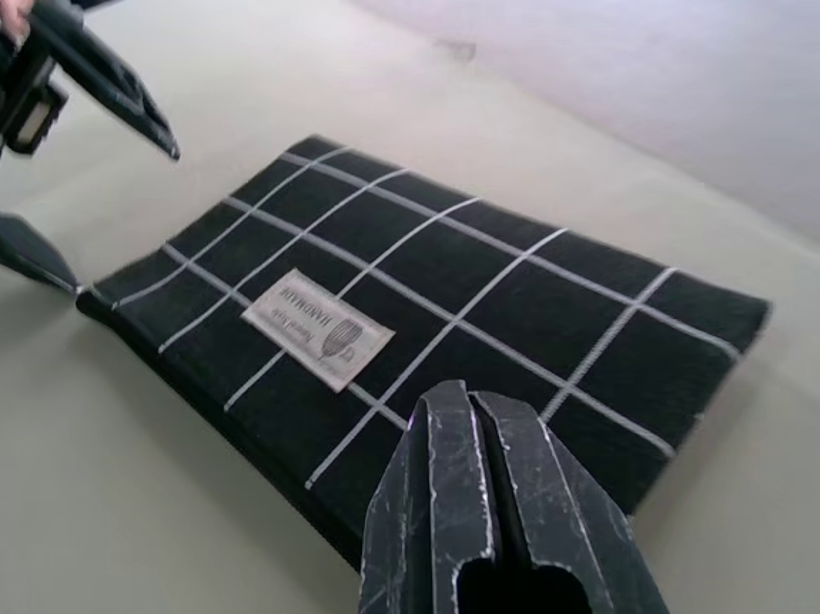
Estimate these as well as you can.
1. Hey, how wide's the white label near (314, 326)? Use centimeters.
About 2.3 centimeters.
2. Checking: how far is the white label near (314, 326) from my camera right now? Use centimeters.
It's roughly 17.8 centimeters from the lens.
